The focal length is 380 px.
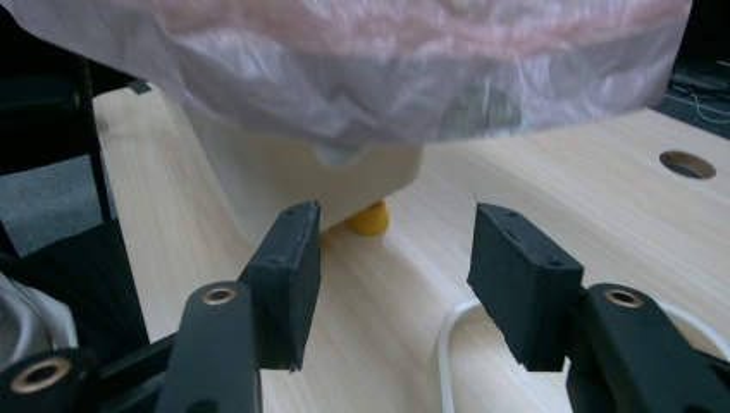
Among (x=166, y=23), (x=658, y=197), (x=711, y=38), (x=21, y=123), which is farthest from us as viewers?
(x=711, y=38)

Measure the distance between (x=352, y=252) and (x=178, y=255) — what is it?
0.486 ft

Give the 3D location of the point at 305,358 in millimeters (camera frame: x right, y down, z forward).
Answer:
(-39, 103, 251)

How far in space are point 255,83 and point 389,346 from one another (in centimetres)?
19.4

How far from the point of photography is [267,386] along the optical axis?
23.9cm

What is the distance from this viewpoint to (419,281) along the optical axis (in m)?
0.294

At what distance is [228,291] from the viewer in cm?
6.9

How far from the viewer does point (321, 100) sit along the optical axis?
139mm

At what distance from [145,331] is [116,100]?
0.353 metres

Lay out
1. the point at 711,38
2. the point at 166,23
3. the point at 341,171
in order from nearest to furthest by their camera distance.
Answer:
the point at 166,23, the point at 341,171, the point at 711,38

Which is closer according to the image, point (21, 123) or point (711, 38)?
point (21, 123)

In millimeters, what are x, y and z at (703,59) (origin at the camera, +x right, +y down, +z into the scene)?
(1642, -711, 1803)

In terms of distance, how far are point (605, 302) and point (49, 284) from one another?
481 mm

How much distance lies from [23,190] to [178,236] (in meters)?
1.433

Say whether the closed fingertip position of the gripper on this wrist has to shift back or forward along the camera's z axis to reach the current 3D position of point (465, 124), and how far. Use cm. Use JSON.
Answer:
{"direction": "forward", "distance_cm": 3.6}

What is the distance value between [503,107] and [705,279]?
27.0cm

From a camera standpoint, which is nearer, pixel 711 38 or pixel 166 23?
pixel 166 23

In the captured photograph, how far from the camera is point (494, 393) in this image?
0.233m

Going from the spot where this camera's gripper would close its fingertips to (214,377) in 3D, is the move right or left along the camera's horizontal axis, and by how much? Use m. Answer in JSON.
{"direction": "left", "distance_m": 0.029}

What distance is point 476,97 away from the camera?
0.146m

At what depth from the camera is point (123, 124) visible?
472 mm

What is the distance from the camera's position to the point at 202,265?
309 mm

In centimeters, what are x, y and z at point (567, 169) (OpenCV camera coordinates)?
(21.3, -3.8, 39.1)

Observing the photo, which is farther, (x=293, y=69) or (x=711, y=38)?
(x=711, y=38)

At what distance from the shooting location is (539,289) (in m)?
0.072

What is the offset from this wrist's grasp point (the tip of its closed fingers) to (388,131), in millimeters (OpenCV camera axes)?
(0, -35, 31)

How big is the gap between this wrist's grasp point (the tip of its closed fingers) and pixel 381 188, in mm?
142
